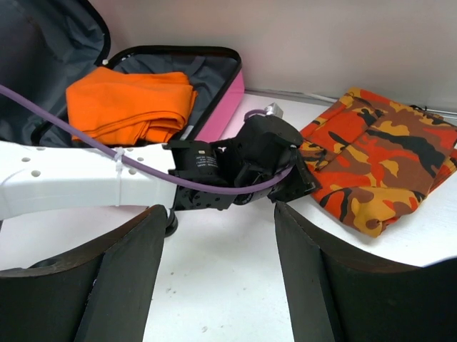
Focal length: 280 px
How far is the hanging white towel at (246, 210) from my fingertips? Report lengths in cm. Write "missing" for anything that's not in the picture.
missing
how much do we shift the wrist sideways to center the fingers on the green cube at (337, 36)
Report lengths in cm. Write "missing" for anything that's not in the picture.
missing
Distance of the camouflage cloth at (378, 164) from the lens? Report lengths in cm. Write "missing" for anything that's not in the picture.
Depth: 49.4 centimeters.
